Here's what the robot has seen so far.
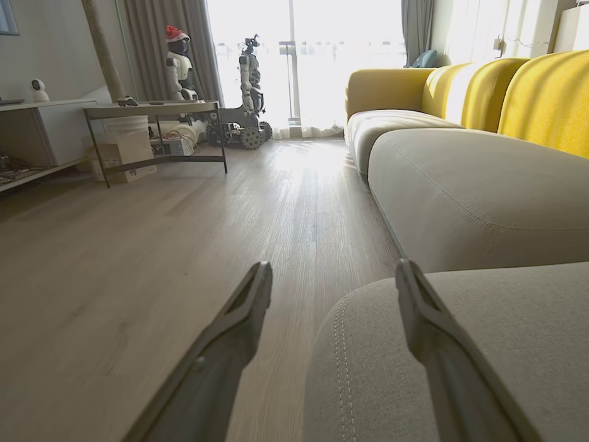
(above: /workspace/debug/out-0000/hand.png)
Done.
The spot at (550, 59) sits 1119 mm from the camera.
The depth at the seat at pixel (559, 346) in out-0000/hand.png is 224 mm.
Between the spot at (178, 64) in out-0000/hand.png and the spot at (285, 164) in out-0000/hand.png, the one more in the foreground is the spot at (285, 164) in out-0000/hand.png.
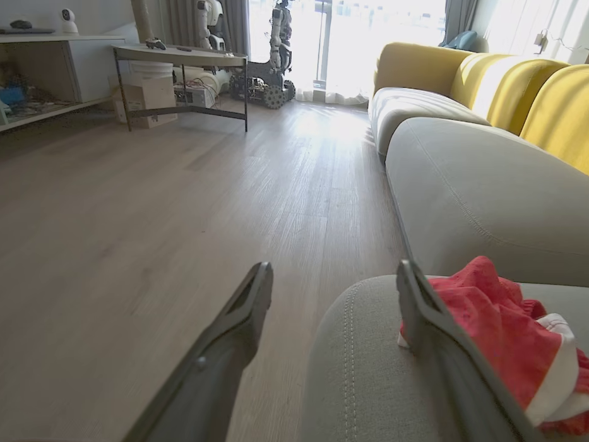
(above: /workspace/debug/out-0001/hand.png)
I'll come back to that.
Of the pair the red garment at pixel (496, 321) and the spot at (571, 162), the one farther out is the spot at (571, 162).
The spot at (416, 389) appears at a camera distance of 278 mm.
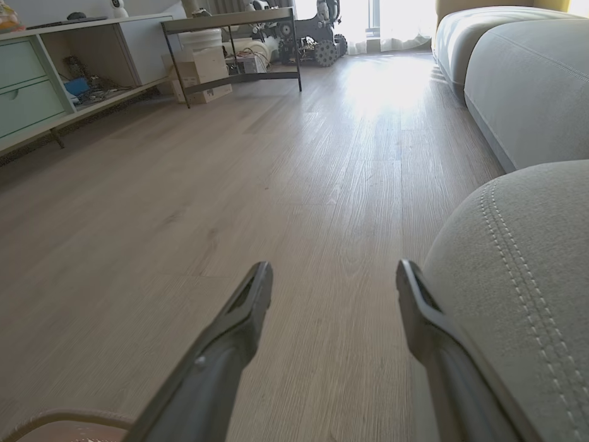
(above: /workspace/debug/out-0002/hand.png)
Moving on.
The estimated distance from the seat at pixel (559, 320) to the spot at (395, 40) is 3746 mm.
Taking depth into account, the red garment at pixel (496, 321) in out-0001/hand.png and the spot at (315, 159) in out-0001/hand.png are 1720 mm apart.
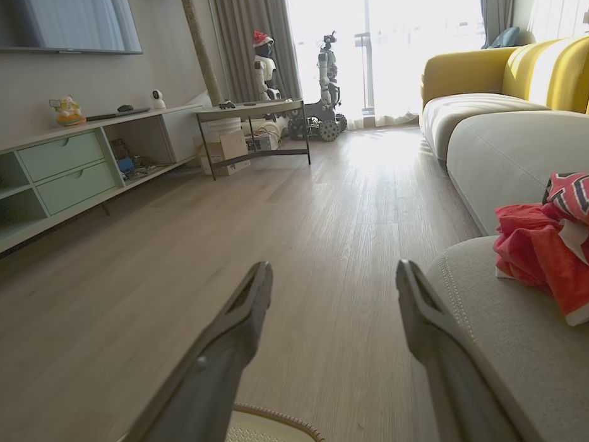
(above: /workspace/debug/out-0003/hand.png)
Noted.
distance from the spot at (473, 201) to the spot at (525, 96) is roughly 1407 mm
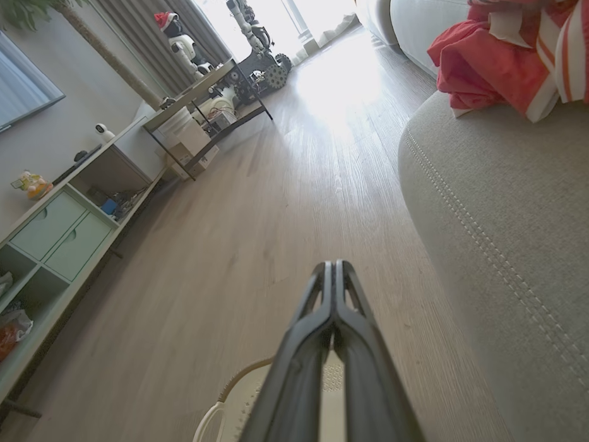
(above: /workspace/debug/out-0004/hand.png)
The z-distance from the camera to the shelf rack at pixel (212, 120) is 2858 mm.
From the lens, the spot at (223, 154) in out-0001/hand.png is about 1868 mm away.
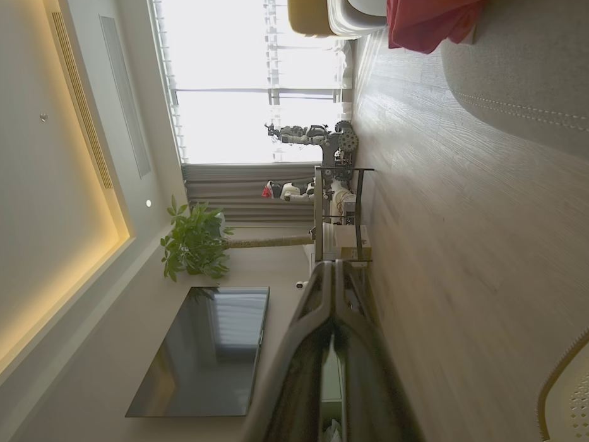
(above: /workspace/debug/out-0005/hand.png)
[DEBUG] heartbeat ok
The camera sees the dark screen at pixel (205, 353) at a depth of 2505 mm.
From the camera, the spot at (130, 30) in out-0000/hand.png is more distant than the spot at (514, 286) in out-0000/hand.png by 3044 mm.
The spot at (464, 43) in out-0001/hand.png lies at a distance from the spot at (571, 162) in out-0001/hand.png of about 2338 mm.
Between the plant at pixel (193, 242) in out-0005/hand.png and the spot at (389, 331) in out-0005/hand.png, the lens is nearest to the spot at (389, 331) in out-0005/hand.png.
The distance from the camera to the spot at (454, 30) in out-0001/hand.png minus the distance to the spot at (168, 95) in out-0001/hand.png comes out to 820 mm.
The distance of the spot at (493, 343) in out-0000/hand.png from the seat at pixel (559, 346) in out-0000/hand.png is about 49 mm.
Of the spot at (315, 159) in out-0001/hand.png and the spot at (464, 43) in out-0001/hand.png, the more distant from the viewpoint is the spot at (464, 43) in out-0001/hand.png.
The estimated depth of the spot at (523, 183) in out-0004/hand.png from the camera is 219 mm.
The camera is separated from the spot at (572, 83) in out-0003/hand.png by 1363 mm.
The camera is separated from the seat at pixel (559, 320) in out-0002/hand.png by 143 mm.
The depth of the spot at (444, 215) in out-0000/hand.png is 609 mm.
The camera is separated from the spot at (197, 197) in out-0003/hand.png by 2135 mm.
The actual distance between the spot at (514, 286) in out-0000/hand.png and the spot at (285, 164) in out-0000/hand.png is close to 2227 mm.
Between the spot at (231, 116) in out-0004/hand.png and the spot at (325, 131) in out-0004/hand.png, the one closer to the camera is the spot at (325, 131) in out-0004/hand.png.
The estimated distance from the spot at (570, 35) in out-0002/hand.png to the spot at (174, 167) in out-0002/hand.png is 1335 mm.
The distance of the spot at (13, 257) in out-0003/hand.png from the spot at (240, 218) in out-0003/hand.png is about 1123 mm.
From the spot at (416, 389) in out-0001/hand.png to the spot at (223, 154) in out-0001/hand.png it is 1756 mm.
